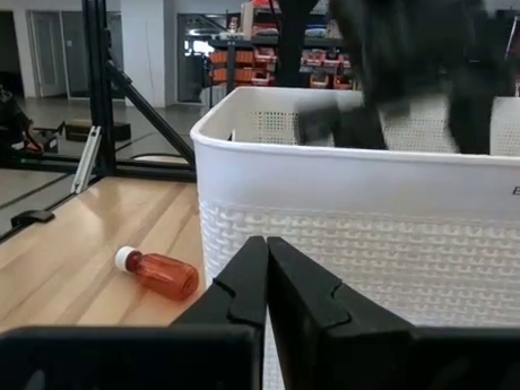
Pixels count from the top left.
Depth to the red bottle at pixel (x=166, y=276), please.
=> about 398 millimetres
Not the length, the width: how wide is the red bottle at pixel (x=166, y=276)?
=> about 38 millimetres
